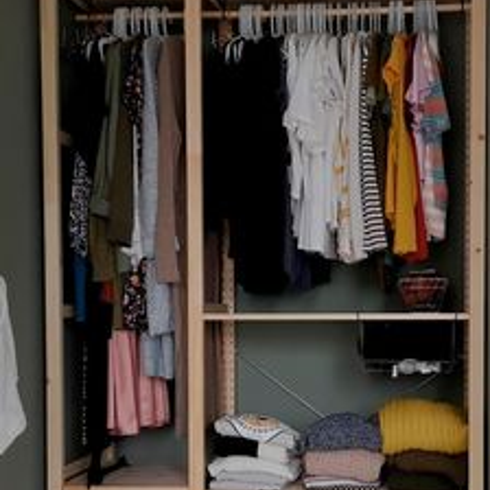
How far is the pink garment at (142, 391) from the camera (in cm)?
351.7
